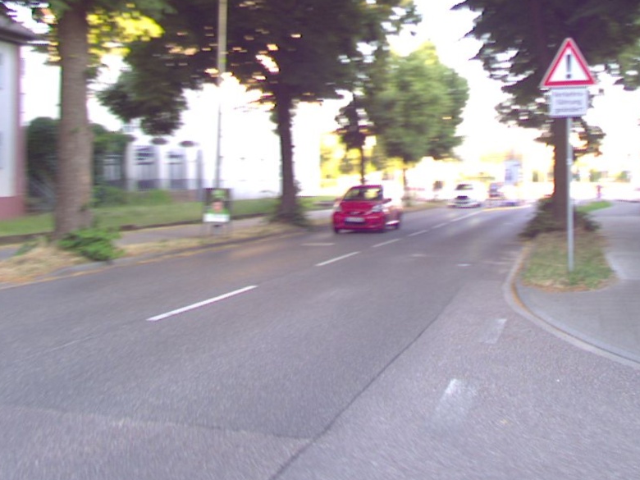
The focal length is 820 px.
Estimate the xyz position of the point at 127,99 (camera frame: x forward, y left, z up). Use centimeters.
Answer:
(2699, 627, 448)

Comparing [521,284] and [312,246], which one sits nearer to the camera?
[521,284]

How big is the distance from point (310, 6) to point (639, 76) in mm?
13193

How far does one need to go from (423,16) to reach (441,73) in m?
19.5

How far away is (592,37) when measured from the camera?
19.2 metres

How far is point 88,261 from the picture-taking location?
1415cm

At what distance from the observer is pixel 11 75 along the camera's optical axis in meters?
32.4

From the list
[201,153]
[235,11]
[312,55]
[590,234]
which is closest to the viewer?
[590,234]

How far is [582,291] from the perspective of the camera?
11120 millimetres

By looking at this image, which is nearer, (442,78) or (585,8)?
(585,8)

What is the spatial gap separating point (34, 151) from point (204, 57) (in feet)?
38.9

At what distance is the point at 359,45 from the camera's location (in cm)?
2889

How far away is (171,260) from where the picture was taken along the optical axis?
54.0 ft

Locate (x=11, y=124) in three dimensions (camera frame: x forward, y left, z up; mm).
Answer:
(32567, 11965, 4443)

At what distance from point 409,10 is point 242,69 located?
41.5ft

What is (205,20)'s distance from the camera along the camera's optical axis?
2360cm

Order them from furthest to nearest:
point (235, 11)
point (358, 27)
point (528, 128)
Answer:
point (528, 128) → point (358, 27) → point (235, 11)

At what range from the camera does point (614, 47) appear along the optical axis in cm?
2507

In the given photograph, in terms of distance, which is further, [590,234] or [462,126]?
[462,126]

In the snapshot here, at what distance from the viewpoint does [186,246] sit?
18399mm

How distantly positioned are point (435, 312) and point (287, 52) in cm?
1736

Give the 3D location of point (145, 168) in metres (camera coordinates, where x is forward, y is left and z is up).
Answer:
(50.93, 10.63, 4.29)

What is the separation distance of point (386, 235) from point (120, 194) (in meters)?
20.3
